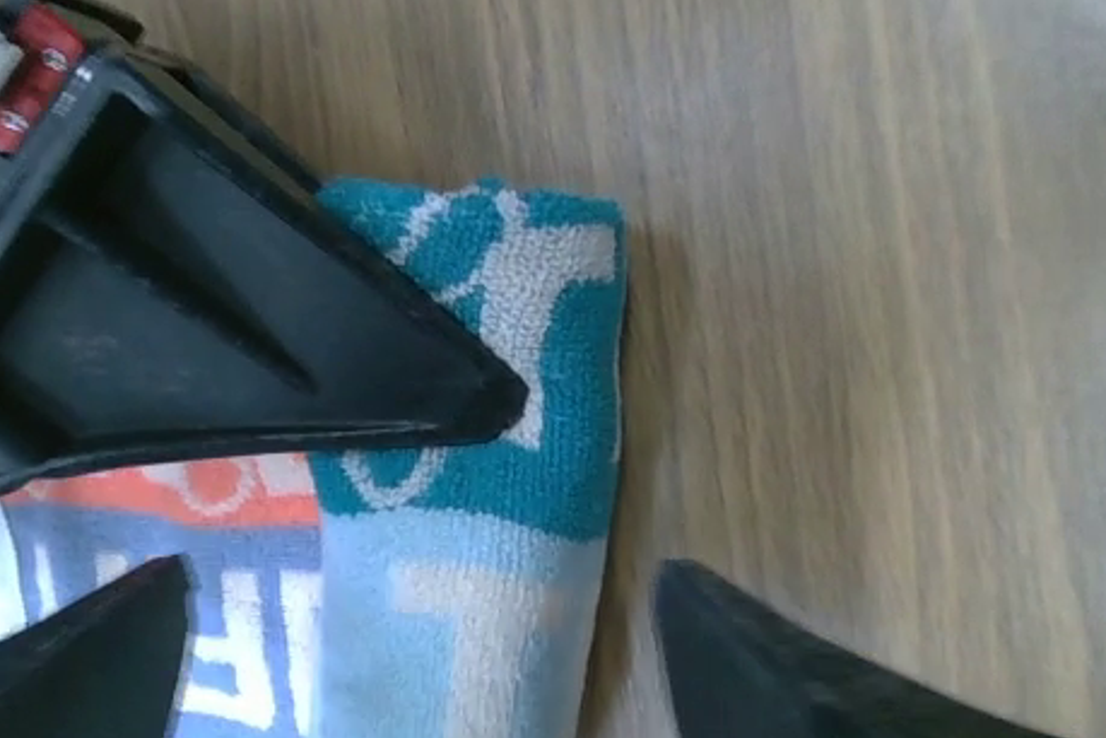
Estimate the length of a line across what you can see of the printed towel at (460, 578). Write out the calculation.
Physical size ≈ 5.3 cm
Endpoints: (318, 572), (600, 584)
Size in pixels = √((600 - 318)² + (584 - 572)²) = 282 px
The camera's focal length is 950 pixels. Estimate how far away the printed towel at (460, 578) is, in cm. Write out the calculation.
Depth = focal length · physical size / size in pixels = 950 · 5.3 / 282 = 17.9 cm
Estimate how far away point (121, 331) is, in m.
0.154
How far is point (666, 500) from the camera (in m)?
0.188
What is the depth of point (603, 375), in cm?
16.5
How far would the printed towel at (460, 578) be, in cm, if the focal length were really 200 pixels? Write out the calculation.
Depth = focal length · physical size / size in pixels = 200 · 5.3 / 282 = 3.8 cm
